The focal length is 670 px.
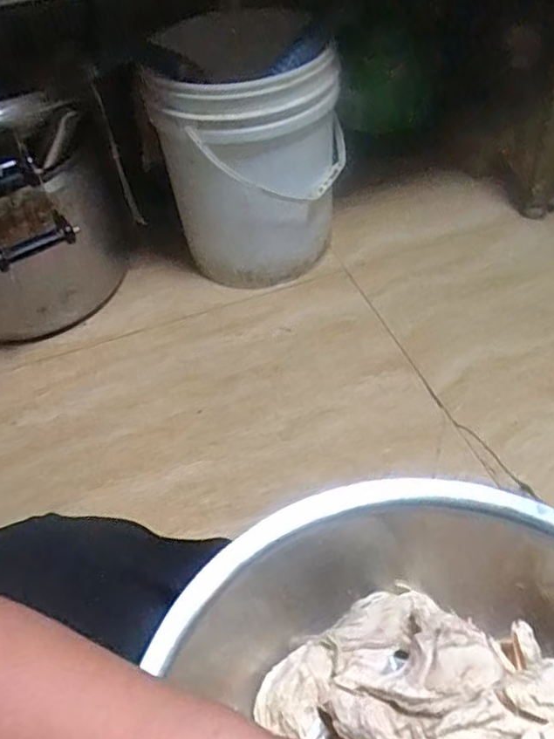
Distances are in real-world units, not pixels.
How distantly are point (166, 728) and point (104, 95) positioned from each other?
0.900 metres

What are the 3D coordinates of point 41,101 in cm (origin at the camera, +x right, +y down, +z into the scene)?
(-31.5, -35.8, 87.0)

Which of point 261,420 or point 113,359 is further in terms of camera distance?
point 113,359

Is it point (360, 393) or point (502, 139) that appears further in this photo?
point (502, 139)

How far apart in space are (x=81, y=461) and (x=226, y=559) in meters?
0.568

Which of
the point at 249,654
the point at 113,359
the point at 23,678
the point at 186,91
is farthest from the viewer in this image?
the point at 113,359

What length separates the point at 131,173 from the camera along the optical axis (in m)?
1.082

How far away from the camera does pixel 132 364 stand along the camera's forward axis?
1.112m

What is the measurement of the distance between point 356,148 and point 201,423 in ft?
2.321

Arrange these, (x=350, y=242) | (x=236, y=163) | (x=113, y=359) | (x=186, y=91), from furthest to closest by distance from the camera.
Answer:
(x=350, y=242)
(x=113, y=359)
(x=236, y=163)
(x=186, y=91)

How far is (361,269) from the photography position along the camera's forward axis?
1.221 metres

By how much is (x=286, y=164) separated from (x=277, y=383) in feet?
1.114

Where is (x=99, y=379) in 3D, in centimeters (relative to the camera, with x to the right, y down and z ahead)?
(-29.1, 1.6, 108.8)

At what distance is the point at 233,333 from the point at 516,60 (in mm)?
732

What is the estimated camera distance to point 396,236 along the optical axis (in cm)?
127.8

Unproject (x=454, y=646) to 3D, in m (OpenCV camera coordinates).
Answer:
(0.119, 0.184, 0.457)

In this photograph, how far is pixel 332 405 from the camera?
1001 mm

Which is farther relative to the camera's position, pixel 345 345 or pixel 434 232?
pixel 434 232

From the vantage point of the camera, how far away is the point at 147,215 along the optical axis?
3.793ft

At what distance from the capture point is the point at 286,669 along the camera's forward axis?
49.0cm

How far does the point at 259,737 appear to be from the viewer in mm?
275

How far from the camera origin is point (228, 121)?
93.2cm

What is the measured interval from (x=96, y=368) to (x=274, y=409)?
1.043ft
